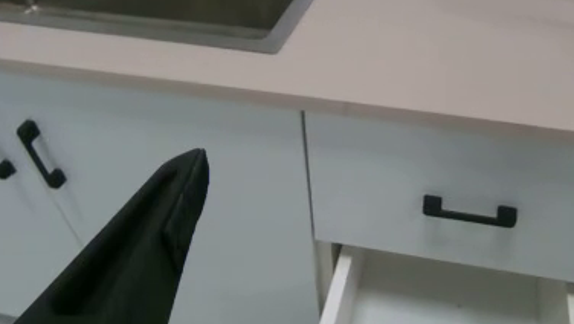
point x=383, y=185 z distance from camera: 55.4 cm.
nearest to cam (point x=296, y=251|point x=338, y=164): Point x=338, y=164.
point x=229, y=80 depth: 52.4 cm.
closer to camera (point x=275, y=191 vs point x=11, y=162): Point x=275, y=191.
camera range to the cabinets near x=241, y=219: 66.6 cm.
